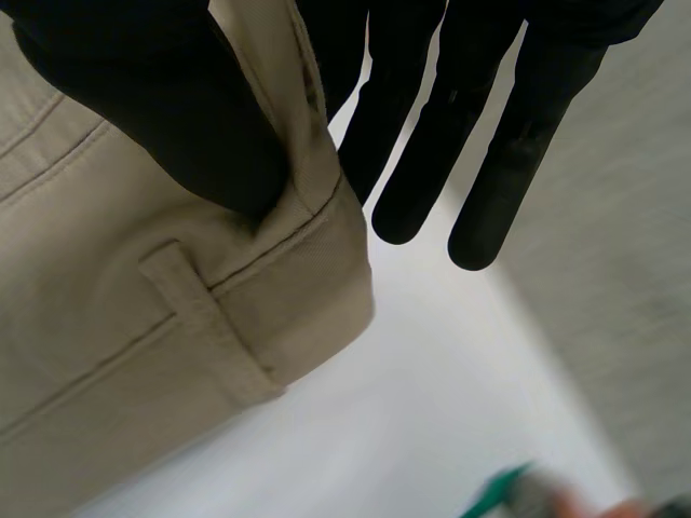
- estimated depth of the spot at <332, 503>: 318 mm
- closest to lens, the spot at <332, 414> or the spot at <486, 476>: the spot at <332, 414>
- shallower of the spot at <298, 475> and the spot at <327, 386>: the spot at <298, 475>
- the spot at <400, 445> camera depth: 388 mm
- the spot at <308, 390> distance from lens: 353 mm
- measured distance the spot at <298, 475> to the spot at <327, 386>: 76 mm
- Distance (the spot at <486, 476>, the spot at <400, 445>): 129 mm
